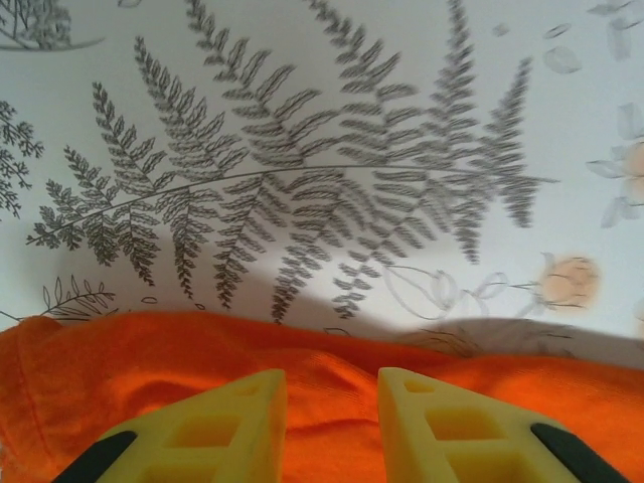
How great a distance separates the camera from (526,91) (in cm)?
11.4

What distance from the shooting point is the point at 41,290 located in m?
0.126

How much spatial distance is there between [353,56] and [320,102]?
16 mm

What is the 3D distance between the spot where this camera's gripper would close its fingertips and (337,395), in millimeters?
26

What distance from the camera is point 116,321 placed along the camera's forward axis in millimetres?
115

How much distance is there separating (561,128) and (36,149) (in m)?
0.157

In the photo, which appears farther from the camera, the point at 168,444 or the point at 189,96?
the point at 189,96

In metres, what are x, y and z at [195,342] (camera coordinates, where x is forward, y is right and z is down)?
(0.115, -0.038, 0.029)

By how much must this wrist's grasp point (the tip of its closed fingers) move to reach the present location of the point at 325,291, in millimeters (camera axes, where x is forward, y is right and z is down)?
(34, -2, -18)

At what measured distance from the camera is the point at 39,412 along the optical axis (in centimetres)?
10.1

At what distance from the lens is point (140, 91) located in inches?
4.43

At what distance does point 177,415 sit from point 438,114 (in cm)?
10.2

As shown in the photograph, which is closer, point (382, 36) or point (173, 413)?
point (173, 413)

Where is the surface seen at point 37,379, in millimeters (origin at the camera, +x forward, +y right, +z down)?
(102, -76, 36)

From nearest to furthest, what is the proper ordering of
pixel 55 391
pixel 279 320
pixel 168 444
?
1. pixel 168 444
2. pixel 55 391
3. pixel 279 320

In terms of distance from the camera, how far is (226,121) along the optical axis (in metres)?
0.115

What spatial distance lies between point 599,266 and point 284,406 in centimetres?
11.0

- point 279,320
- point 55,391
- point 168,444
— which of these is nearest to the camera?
point 168,444

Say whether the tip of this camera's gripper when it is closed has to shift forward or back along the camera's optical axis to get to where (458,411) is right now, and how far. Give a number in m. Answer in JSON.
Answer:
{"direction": "back", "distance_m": 0.024}

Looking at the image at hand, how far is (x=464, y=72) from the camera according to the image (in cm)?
11.2

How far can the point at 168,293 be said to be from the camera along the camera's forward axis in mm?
127

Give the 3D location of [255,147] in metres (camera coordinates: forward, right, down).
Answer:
(0.117, -0.021, -0.028)

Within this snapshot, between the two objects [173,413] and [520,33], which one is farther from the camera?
[520,33]

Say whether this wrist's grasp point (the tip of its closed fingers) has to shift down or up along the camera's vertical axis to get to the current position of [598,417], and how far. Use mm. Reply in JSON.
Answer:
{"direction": "down", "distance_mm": 21}

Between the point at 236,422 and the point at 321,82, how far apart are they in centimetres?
9.1

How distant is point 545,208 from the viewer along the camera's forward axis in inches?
4.80

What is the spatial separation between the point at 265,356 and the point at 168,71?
0.087 metres
